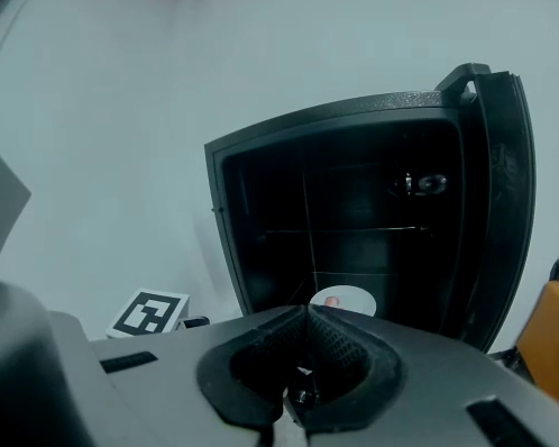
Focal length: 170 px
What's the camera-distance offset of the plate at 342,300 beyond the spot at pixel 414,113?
The front-to-back separation from the spot at pixel 414,113 back to the plate at 342,300 is 25 centimetres.
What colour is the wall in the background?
Pale, bluish white
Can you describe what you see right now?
Beyond my dark gripper fingers there is an open black box-like appliance with a round white plate at its front, and a cube with a black-and-white marker to the left, all against a pale wall.
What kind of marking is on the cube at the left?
A black-and-white square fiducial marker
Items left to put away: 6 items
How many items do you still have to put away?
6 items
